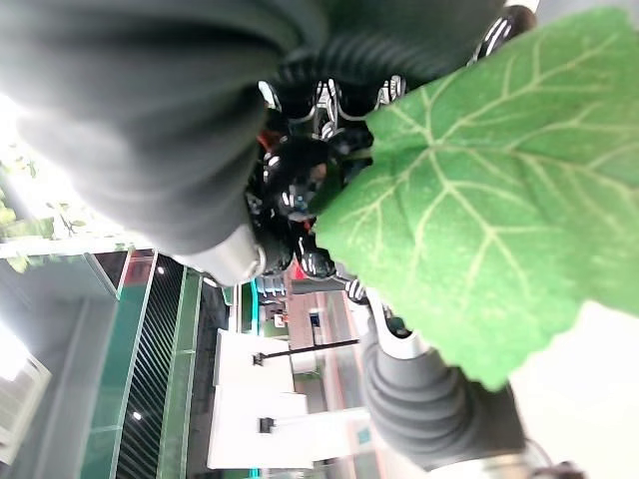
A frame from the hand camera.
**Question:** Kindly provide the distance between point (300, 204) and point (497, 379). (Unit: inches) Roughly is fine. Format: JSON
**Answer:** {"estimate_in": 3}

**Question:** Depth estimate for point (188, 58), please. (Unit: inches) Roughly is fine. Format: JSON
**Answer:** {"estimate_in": 2}

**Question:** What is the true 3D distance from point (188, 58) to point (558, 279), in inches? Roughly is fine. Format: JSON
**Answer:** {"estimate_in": 3}

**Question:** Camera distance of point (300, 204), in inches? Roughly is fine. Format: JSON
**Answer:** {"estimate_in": 4}

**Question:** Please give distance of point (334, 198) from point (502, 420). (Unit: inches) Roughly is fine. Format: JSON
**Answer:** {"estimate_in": 10}

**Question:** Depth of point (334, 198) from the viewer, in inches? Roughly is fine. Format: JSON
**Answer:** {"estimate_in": 4}

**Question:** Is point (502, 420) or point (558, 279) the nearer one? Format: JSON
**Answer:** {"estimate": "point (558, 279)"}

